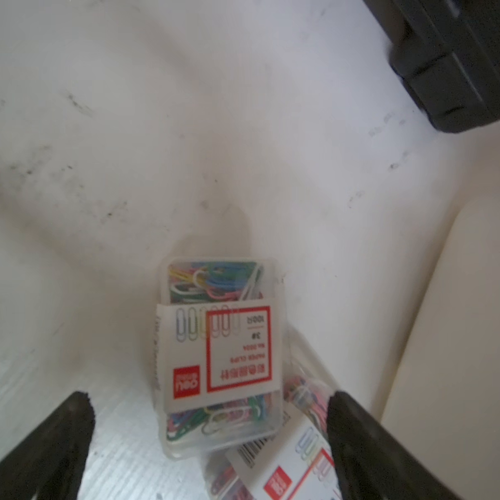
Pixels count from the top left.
**Question:** Right or left: which way to slide the gripper toward the black case near <483, 58>?
**Answer:** Right!

**Question:** In the image, to point at the black case near <483, 58>, up or down for the end effector?
**Answer:** Up, as the camera sees it.

**Question:** In the direction the gripper is pointing, how far off is the black case near <483, 58> (inches)?
**Answer:** Still 4.4in.

